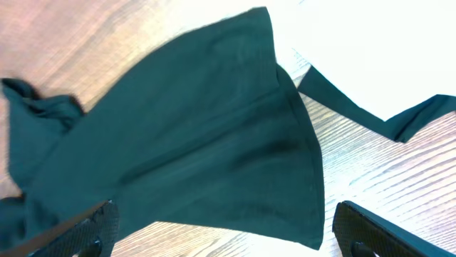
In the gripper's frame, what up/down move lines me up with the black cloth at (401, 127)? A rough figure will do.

5 cm down

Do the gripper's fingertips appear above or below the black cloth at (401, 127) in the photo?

below

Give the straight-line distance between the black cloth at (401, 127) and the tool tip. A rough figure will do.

29 cm

